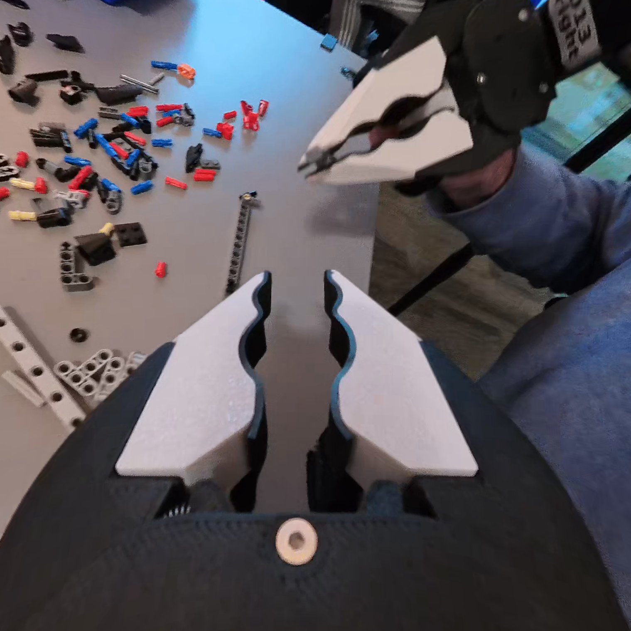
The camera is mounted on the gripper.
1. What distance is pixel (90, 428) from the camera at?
roughly 6.8 centimetres
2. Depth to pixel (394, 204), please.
roughly 175.1 centimetres
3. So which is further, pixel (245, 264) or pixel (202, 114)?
pixel (202, 114)
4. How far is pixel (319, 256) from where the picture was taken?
roughly 27.9 centimetres
